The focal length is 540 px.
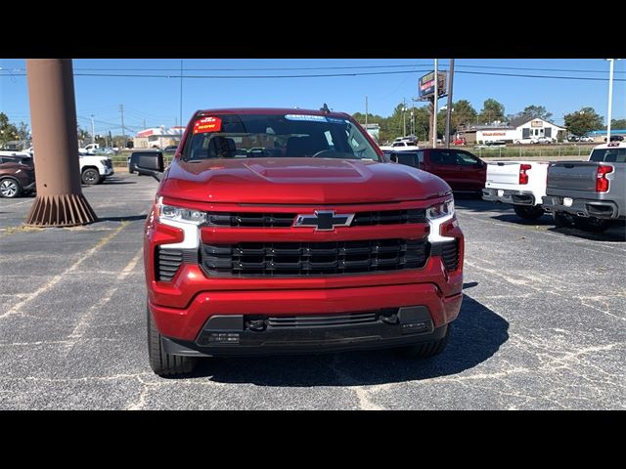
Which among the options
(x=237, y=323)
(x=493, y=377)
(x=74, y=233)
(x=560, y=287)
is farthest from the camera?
(x=74, y=233)

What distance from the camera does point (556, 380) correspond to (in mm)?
3645

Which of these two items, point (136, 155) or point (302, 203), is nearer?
point (302, 203)

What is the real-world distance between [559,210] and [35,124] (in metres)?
10.00

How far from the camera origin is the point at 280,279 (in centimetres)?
300

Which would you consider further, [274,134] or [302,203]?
[274,134]

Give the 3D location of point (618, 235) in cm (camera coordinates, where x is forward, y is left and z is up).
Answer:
(999, -563, -3)

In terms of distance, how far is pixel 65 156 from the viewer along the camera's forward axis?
1085 centimetres

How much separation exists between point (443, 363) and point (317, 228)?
1.65m

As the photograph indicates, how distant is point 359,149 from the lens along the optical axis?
185 inches

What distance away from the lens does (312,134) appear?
477cm

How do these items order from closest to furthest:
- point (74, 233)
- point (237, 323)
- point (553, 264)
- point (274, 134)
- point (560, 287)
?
1. point (237, 323)
2. point (274, 134)
3. point (560, 287)
4. point (553, 264)
5. point (74, 233)

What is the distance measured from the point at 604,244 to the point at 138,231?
334 inches

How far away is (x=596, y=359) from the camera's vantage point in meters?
4.04

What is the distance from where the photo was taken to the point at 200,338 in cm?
302

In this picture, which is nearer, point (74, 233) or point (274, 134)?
point (274, 134)

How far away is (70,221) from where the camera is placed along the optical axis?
1116 centimetres

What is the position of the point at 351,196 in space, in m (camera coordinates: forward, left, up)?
(3.07, -0.22, 0.21)

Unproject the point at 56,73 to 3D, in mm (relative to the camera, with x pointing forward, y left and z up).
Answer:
(10406, 4922, 3084)

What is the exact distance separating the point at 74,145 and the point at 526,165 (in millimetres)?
9207

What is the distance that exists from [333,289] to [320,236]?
30cm

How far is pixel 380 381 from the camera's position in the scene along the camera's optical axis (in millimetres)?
3646

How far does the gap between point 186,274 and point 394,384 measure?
5.19ft
